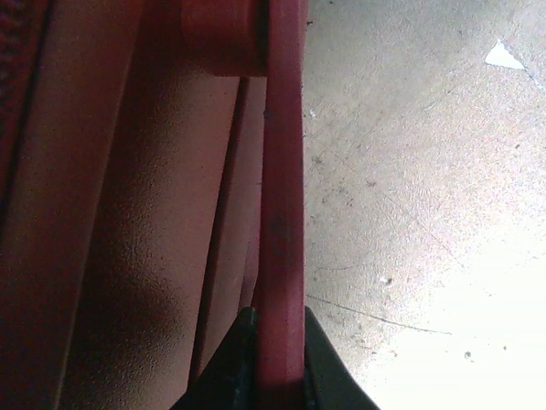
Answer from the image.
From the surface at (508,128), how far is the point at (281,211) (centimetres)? 11.7 cm
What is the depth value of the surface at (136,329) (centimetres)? 7.2 cm
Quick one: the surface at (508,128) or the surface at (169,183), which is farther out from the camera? The surface at (508,128)
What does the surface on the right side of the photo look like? It is a pale, whitish surface with scratches, dark specks and scuff marks.
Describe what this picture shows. A close-up view shows a dark red bar running alongside a red, textured object, with a pale scuffed surface to the right and dark gripper tips at the bottom.
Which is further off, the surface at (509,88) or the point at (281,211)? The surface at (509,88)
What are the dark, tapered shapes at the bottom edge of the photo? They appear to be the tips of the gripper's fingers.
